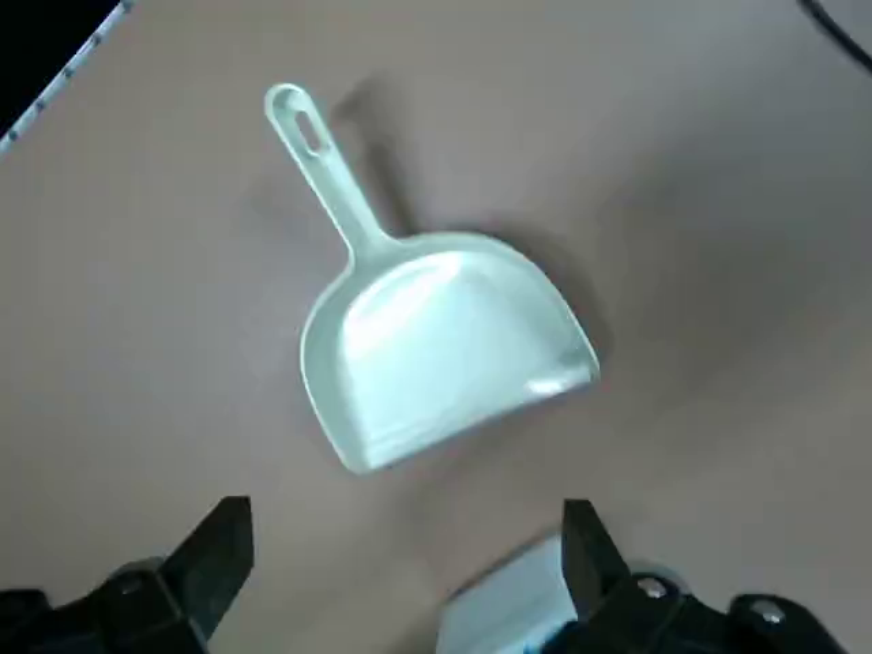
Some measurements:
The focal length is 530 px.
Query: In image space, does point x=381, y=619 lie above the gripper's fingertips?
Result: no
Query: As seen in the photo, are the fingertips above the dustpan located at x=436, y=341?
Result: no
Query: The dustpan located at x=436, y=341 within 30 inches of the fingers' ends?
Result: yes
